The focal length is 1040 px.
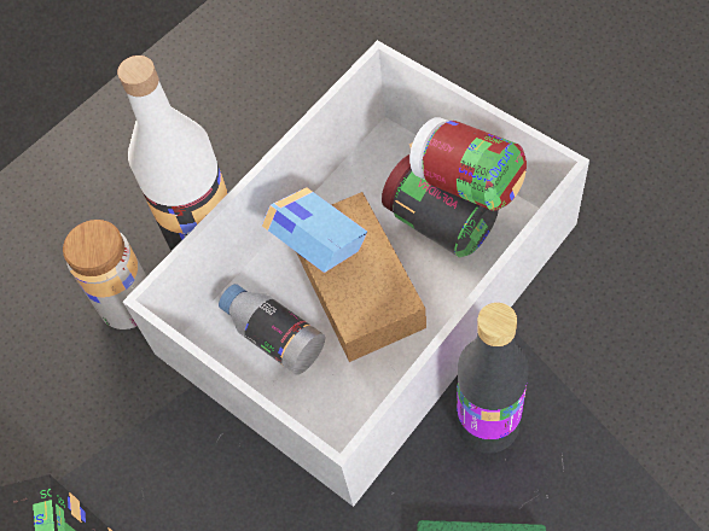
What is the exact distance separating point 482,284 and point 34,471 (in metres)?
0.470

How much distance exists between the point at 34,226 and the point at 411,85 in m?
0.442

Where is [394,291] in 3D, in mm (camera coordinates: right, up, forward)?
(39, -26, 1022)

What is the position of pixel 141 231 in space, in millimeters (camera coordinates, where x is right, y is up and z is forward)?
(-232, 38, 1139)

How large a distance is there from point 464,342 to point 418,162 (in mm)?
181

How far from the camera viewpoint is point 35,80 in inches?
86.81

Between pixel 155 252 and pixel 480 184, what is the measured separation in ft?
1.223

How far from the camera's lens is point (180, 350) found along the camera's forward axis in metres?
0.954

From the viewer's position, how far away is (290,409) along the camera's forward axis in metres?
1.021

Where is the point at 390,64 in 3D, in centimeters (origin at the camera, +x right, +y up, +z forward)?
(3.8, 21.1, 108.8)

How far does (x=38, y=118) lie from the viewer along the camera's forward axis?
7.068 ft

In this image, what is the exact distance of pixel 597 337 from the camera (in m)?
1.035

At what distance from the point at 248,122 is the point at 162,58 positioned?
149 millimetres

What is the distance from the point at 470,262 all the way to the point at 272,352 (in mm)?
230

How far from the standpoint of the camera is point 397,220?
43.90 inches

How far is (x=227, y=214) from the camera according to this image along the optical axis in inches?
39.87

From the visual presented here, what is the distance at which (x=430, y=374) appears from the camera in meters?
0.942

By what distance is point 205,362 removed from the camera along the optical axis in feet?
3.031
